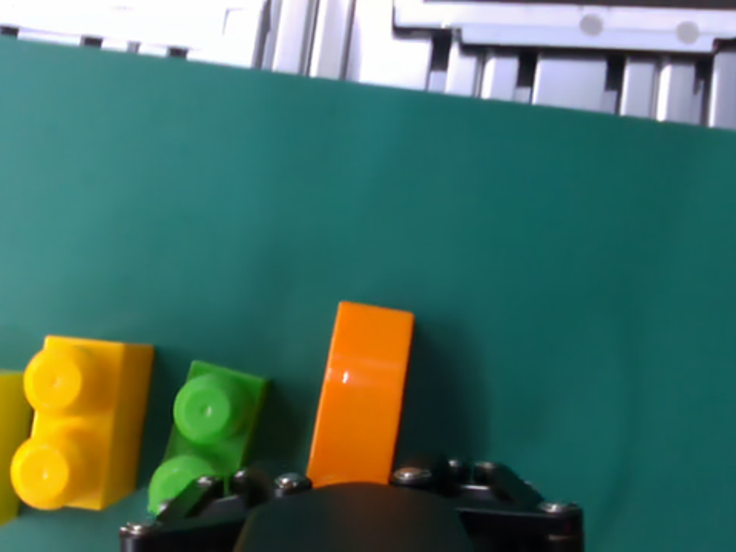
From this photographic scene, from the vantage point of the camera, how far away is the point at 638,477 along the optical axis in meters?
0.299

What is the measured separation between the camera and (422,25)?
0.318 meters

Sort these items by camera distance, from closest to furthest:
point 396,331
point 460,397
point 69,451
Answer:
point 69,451
point 396,331
point 460,397

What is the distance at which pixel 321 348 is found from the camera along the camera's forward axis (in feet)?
0.999

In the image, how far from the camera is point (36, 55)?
0.319m

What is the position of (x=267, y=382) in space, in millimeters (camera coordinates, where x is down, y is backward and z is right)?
(46, -296, -43)

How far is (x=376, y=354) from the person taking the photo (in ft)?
0.901

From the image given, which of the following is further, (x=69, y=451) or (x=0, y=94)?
(x=0, y=94)

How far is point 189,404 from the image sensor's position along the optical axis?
10.38 inches

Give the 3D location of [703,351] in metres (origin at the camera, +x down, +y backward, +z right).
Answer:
(0.033, -0.306, 0.146)

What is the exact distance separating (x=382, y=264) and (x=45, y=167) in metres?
0.159

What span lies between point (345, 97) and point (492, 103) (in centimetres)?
6.7

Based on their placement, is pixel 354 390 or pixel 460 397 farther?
pixel 460 397

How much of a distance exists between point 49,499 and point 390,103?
21.2cm

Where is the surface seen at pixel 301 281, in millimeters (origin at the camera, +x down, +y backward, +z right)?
(2, -308, -30)

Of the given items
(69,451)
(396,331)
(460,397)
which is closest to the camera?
(69,451)

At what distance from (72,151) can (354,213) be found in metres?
0.131

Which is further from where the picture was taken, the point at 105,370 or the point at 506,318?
the point at 506,318

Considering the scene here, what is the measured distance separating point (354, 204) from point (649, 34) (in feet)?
0.504

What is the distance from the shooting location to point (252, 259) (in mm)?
309

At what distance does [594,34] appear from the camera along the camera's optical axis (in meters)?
0.317

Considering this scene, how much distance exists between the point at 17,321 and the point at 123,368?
0.237 feet

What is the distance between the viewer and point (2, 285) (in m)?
0.307
